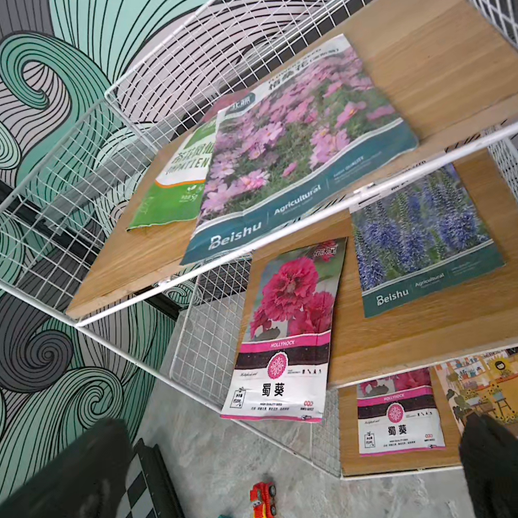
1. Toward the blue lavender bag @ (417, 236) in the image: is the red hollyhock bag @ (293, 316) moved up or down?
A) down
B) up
B
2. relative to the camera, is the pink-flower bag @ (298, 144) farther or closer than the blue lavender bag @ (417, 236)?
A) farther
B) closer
B
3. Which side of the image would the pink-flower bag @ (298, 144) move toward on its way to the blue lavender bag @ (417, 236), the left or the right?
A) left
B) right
B
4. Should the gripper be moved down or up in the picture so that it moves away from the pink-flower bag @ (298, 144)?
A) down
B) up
A
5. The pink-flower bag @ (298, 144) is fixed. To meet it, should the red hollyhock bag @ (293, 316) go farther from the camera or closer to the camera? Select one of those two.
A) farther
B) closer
B
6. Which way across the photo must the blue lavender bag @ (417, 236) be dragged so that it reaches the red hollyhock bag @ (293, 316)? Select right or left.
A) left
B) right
A
